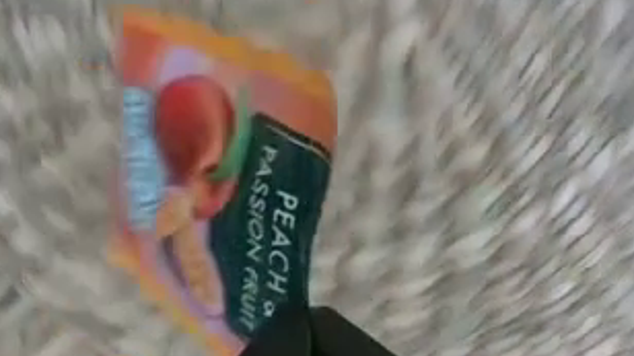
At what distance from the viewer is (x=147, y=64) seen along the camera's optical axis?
15.2 centimetres

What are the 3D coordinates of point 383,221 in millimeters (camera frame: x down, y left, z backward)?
(11, -16, -167)

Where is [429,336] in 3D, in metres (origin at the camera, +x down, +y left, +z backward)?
(0.041, -0.028, -0.173)

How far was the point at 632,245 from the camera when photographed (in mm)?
172

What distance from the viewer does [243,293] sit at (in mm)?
131

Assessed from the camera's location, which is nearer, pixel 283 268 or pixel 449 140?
pixel 283 268

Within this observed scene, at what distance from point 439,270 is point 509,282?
18 millimetres

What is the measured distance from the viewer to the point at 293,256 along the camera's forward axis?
130 millimetres

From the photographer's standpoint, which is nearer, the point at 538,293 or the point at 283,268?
the point at 283,268

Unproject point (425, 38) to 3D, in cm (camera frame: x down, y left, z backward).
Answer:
(-3.2, -2.4, -15.9)

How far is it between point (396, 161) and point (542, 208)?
0.123 ft

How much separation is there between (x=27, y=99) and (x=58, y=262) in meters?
0.041

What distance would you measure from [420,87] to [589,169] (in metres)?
0.045

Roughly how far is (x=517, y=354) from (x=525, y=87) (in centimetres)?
6.8

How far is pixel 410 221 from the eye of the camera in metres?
0.167

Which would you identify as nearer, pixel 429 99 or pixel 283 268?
pixel 283 268

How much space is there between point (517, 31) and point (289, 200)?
0.070m

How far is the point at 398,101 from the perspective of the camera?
161mm

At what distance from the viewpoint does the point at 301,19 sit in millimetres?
156

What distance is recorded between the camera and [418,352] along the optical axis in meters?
0.174

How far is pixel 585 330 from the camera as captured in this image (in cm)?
17.5
